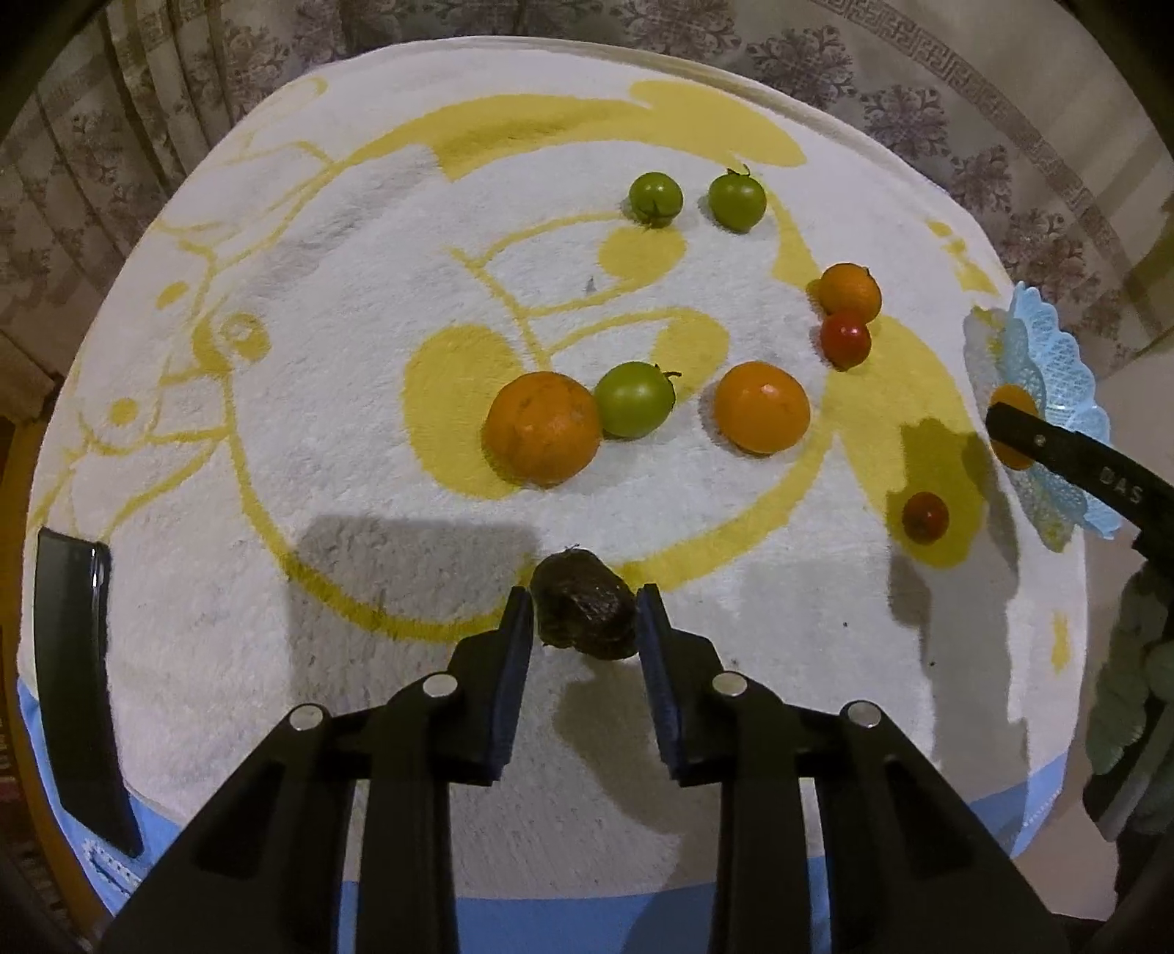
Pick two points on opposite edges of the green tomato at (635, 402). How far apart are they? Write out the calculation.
Physical size ≈ 2.8 cm
Endpoints: (630, 362), (640, 436)
Size in pixels = √((640 - 630)² + (436 - 362)²) = 75 px
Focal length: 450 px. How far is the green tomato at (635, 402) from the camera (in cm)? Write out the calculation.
Depth = focal length × physical size / size in pixels = 450 × 2.8 / 75 = 16.8 cm
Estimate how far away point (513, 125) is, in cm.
21.8
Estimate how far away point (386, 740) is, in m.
0.061
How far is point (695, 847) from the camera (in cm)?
13.6
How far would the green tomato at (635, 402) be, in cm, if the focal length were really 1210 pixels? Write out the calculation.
Depth = focal length × physical size / size in pixels = 1210 × 2.8 / 75 = 45.2 cm
